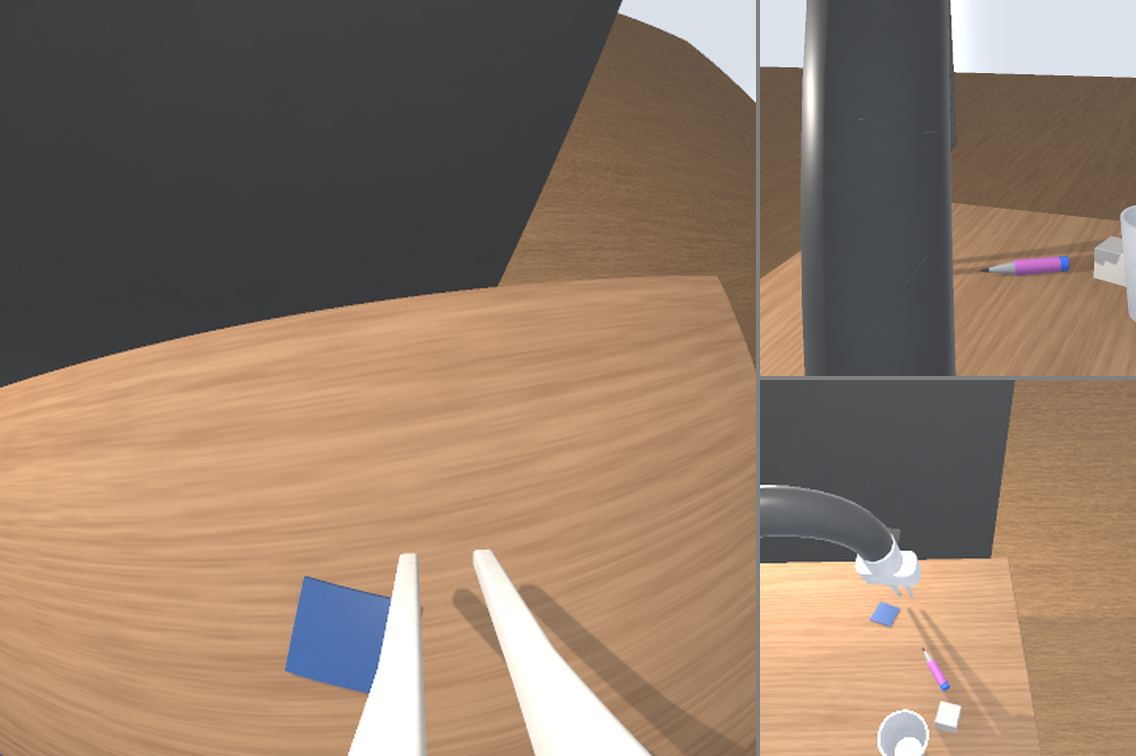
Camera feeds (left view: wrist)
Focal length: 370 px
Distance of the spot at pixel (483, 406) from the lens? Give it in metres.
0.154 metres

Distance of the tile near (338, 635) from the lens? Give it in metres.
0.125 metres

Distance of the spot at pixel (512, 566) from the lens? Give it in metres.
0.133 metres

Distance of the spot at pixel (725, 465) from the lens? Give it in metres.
0.137 metres

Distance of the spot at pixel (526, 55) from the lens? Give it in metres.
0.232 metres

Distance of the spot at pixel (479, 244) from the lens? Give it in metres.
0.529 metres

